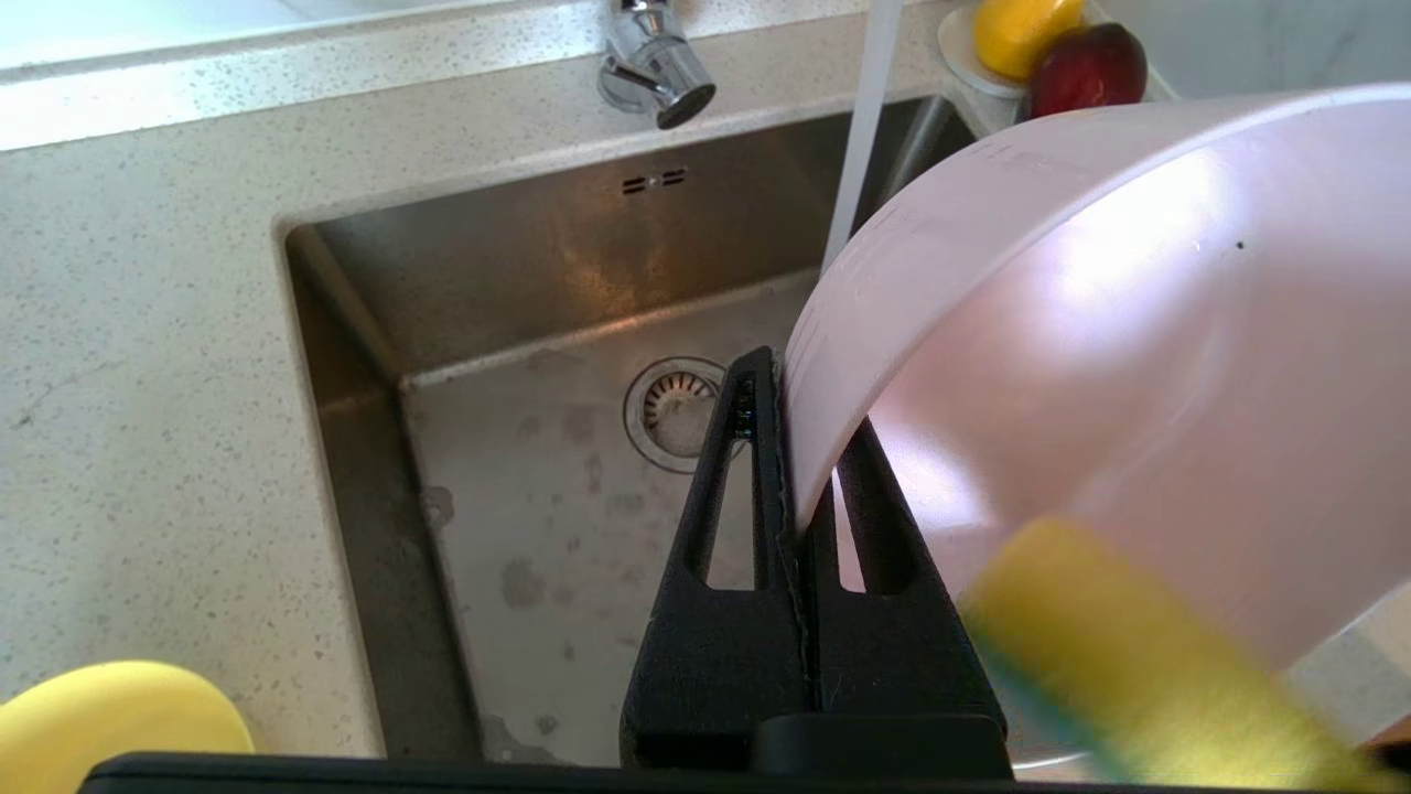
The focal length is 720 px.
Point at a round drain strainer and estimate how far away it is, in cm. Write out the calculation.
Pixel: (674, 393)
Opposite edges: (652, 462), (683, 357)
Span in the image = √((683 - 652)² + (462 - 357)²) = 109 px
Actual span ≈ 9.7 cm
Depth = focal length × actual span / span in the image = 720 × 9.7 / 109 = 64.1 cm
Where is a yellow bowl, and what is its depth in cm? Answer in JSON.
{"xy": [110, 709], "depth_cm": 28.7}
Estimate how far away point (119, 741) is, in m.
0.292
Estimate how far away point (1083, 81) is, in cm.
43.9
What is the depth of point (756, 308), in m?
0.666
